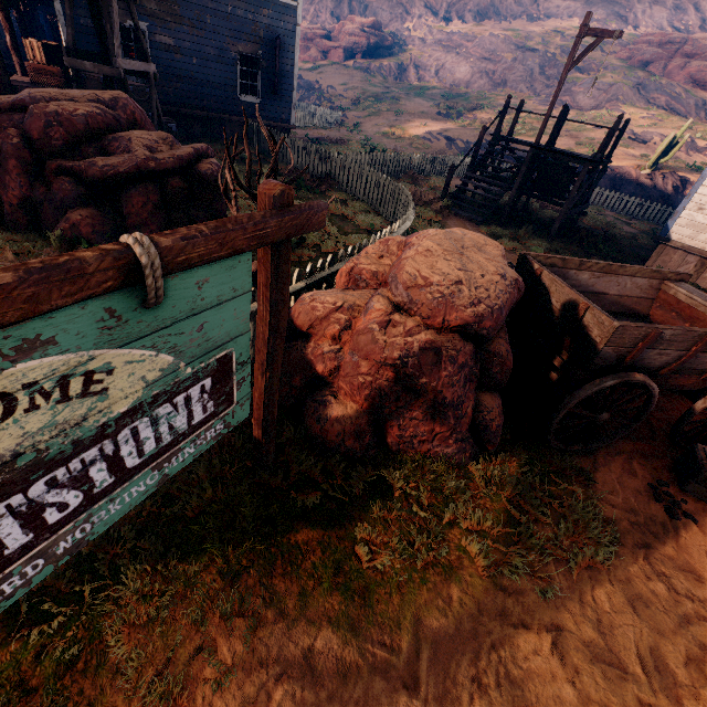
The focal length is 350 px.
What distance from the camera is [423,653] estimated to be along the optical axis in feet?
7.49

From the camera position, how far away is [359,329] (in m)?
3.28

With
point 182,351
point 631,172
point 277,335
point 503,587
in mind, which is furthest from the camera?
point 631,172

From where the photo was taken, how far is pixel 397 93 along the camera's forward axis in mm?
37781

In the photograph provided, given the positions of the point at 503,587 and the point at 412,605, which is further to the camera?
the point at 503,587

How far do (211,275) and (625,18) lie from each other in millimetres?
70933

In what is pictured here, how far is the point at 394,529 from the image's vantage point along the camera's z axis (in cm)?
293

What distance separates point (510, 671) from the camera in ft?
7.53

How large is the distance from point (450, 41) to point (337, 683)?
6232 centimetres

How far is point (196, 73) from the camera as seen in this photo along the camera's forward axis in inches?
533

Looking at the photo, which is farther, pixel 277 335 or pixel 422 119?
pixel 422 119

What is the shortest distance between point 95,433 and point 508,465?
362 centimetres

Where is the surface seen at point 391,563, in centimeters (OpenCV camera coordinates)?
(29, 163, 273)

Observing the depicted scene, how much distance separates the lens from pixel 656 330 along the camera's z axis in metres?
3.14

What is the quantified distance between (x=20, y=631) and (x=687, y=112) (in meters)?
49.5

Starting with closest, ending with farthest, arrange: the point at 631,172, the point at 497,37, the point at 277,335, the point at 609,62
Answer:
the point at 277,335 < the point at 631,172 < the point at 609,62 < the point at 497,37

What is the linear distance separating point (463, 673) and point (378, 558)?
0.84 metres

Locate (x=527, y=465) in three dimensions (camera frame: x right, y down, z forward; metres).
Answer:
(1.82, 1.17, 3.70)

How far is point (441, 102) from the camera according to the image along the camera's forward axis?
35.8 meters

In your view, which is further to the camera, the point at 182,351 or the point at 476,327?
the point at 476,327

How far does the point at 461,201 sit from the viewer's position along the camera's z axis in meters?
13.1

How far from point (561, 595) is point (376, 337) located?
8.27 feet

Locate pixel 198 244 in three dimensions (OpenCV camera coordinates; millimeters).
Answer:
(-608, -426, 1385)
